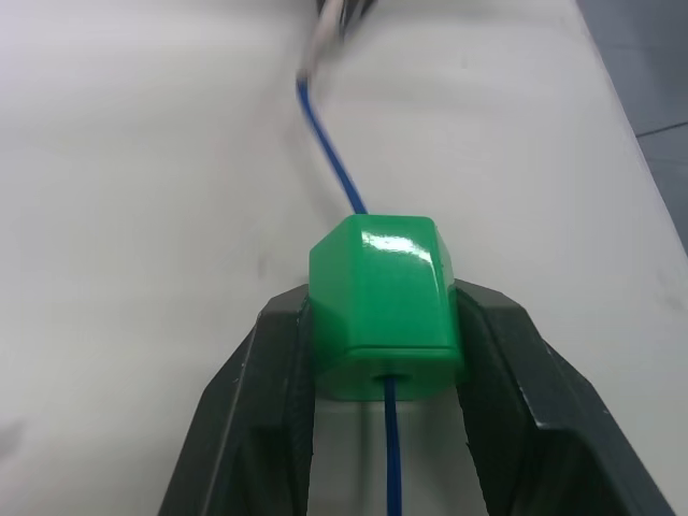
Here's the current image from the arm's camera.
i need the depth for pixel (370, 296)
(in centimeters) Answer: Its depth is about 7.9 cm.
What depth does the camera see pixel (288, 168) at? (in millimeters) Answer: Pixel (288, 168) sits about 124 mm away.
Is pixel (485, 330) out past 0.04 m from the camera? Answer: Yes
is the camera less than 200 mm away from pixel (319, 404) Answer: Yes
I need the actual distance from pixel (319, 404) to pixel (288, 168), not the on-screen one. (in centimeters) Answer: roughly 6.7 cm
